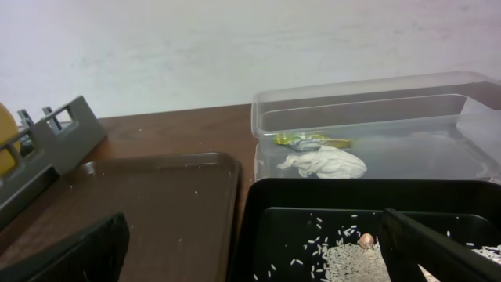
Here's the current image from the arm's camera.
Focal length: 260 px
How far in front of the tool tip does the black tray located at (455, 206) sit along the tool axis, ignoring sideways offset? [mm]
Still 153 mm.
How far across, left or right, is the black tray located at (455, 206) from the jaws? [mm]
My estimate is 228 mm right.
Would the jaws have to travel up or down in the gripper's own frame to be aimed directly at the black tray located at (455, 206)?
Shift down.
